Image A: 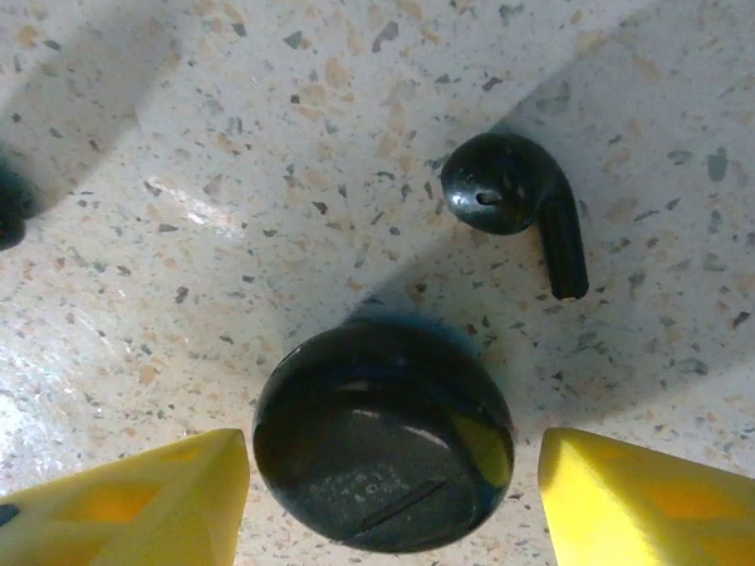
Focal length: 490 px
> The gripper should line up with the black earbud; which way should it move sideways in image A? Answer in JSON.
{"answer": "right"}
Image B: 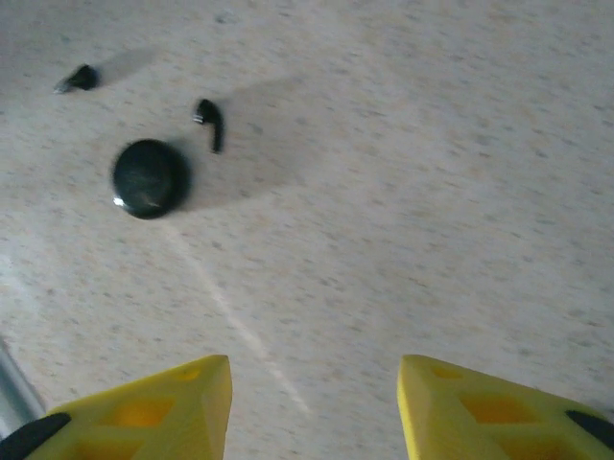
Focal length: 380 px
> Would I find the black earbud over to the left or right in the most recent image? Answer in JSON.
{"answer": "left"}
